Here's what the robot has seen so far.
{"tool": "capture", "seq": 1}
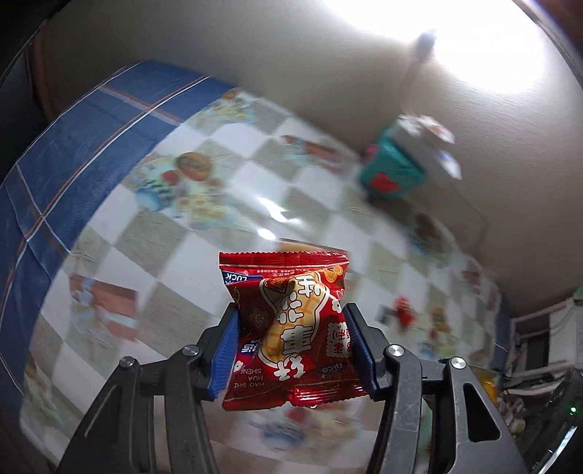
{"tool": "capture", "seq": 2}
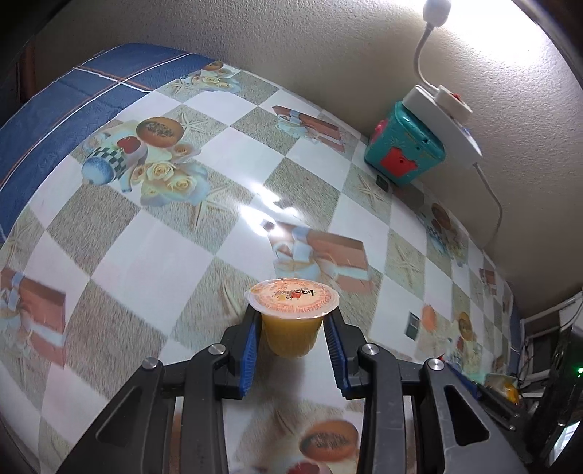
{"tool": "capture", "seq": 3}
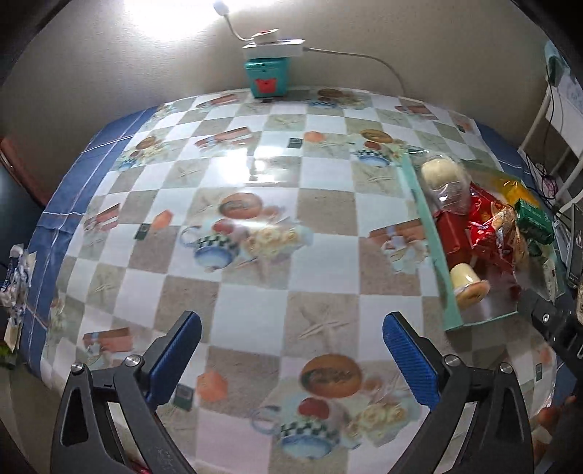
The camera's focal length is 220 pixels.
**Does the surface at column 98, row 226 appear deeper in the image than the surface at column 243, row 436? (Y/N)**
Y

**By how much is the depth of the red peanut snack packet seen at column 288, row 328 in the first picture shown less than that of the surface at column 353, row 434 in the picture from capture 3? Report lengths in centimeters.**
4.1

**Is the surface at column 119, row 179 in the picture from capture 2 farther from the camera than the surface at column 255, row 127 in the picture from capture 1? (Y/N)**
N

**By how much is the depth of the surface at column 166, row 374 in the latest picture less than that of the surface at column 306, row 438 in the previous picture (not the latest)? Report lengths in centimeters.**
4.8

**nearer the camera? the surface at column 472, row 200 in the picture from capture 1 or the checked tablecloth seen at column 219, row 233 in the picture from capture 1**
checked tablecloth seen at column 219, row 233 in the picture from capture 1

